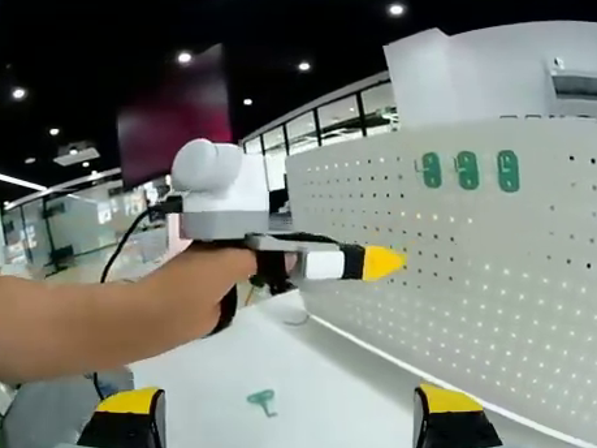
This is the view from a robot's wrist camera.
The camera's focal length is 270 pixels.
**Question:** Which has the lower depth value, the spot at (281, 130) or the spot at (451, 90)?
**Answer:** The spot at (451, 90).

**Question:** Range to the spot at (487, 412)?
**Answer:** 248 mm.

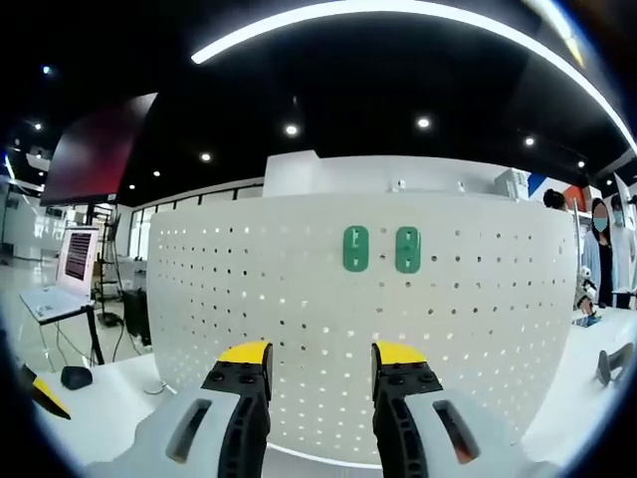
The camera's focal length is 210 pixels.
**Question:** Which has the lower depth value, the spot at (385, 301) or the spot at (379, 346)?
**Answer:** The spot at (379, 346).

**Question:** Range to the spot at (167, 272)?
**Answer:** 285 mm.

